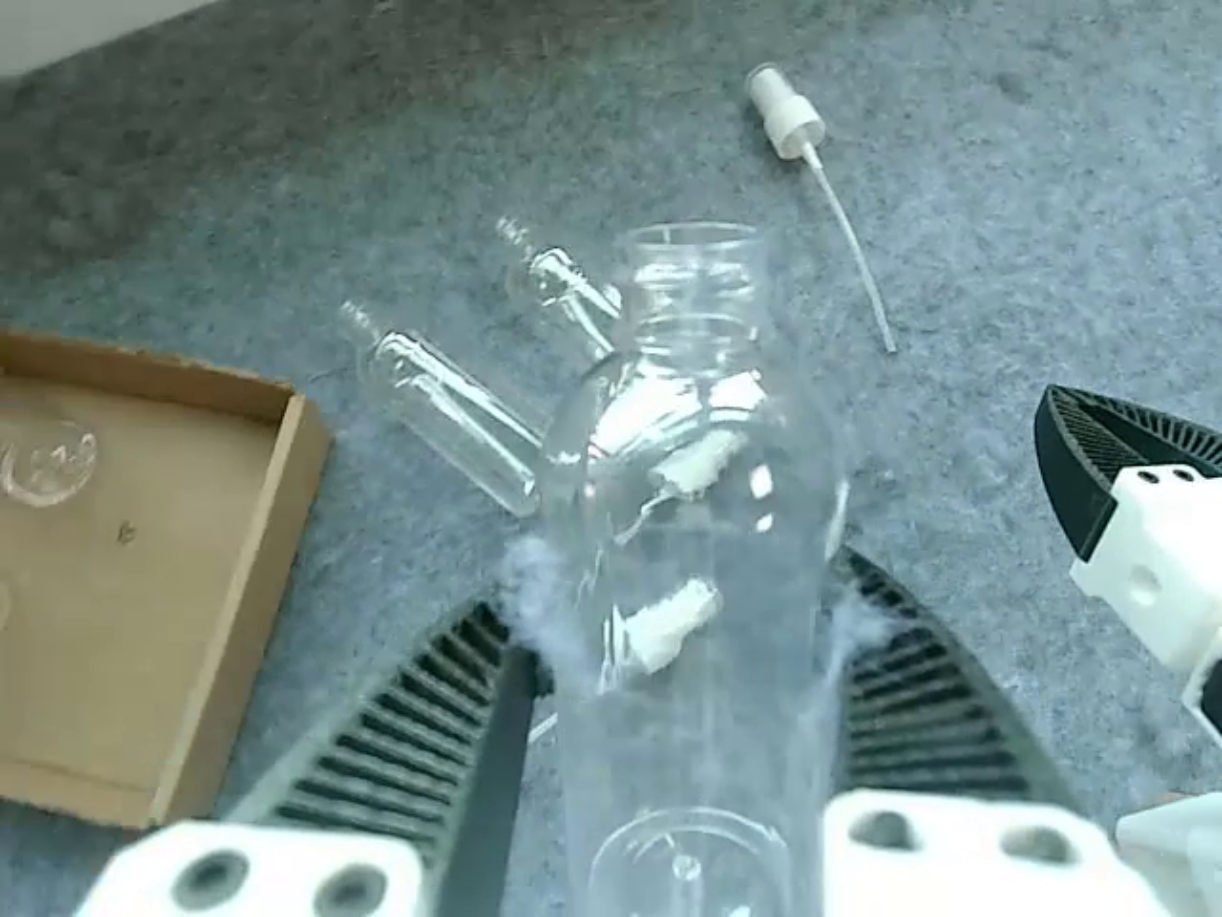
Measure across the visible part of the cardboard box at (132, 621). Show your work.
True span ~ 16.2 cm
Endpoints: (104, 825), (169, 357)
Span in pixels = sqrt((169 - 104)**2 + (825 - 357)**2) = 472 px
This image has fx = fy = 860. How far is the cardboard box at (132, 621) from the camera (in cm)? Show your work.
Distance = focal length * true span / span in pixels = 860 * 16.2 / 472 = 29.5 cm
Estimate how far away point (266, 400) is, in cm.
33.7
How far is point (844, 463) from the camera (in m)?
0.35
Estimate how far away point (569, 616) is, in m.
0.12
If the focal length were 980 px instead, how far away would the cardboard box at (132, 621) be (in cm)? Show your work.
Distance = focal length * true span / span in pixels = 980 * 16.2 / 472 = 33.6 cm
